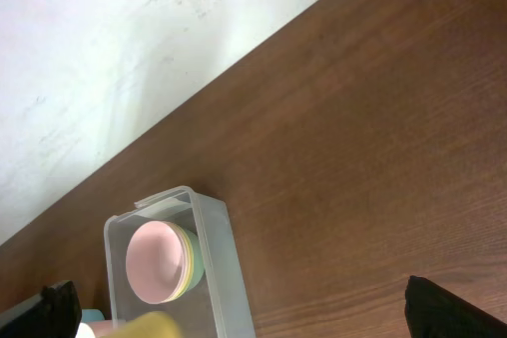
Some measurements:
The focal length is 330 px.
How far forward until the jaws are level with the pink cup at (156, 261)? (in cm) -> 32.8 cm.
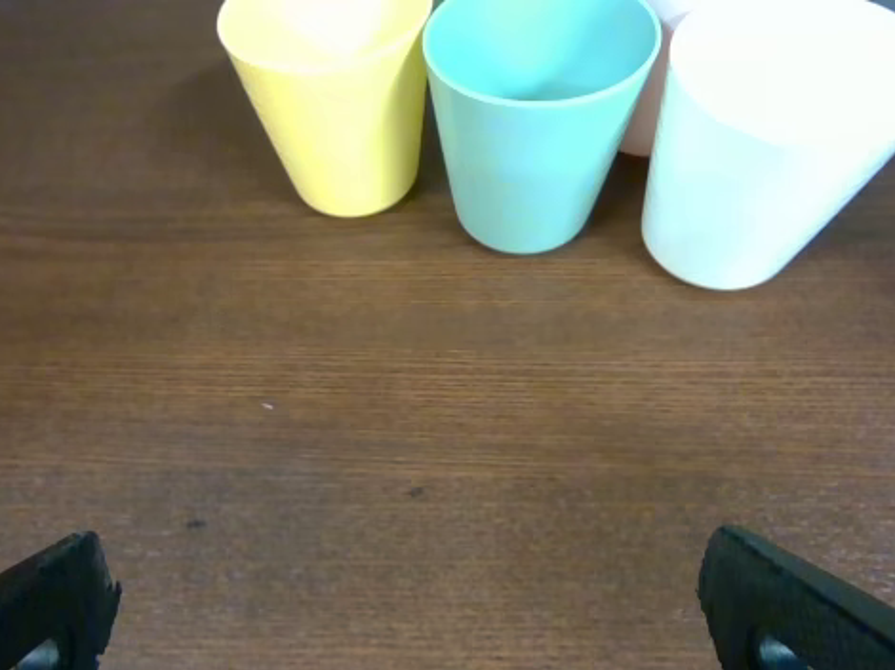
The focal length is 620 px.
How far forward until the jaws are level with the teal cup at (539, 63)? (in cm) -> 19.9 cm.
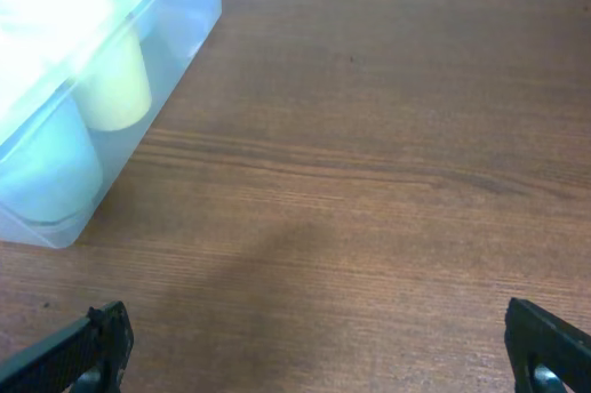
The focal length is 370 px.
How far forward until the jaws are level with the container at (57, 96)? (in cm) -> 11.3 cm.
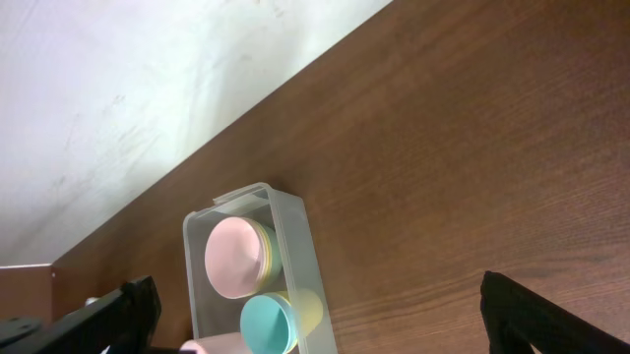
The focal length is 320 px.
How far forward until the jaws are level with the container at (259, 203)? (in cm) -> 36.6 cm.
